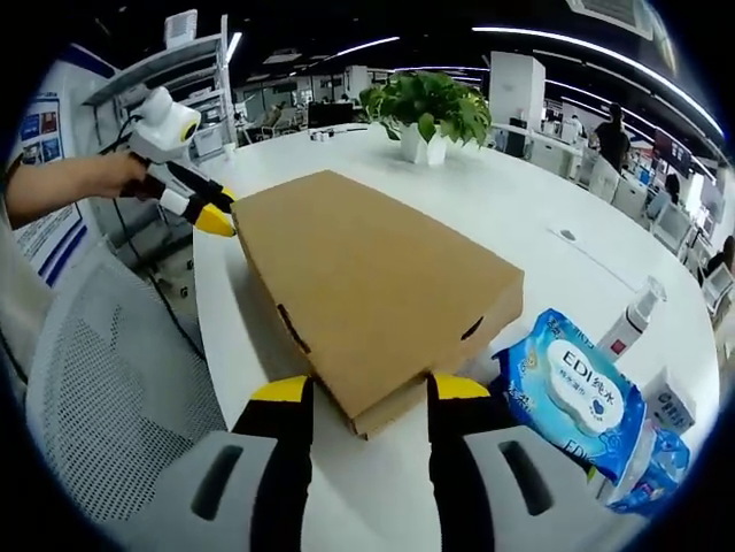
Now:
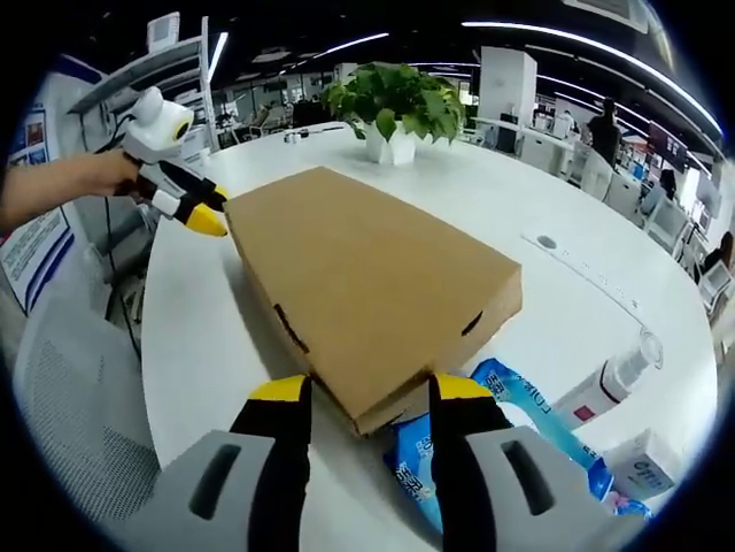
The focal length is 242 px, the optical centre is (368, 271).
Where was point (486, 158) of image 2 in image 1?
[503, 162]
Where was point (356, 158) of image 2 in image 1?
[393, 157]
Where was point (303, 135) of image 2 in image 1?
[330, 134]
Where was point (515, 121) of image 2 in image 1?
[524, 125]
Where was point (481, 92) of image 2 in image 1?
[491, 97]
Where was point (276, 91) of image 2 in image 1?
[286, 92]
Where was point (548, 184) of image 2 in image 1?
[560, 187]
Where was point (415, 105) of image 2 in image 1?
[447, 110]
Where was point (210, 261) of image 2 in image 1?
hidden
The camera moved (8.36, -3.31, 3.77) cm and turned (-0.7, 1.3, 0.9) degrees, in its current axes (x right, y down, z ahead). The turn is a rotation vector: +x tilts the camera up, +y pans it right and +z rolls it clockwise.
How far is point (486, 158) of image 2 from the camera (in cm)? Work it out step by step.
Same point in image 1: (503, 162)
Lens distortion: too large to triangulate
Depth by eye ≈ 71.7 cm
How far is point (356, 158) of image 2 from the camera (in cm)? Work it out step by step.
Same point in image 1: (393, 157)
Lens distortion: too large to triangulate
Depth by eye ≈ 67.3 cm
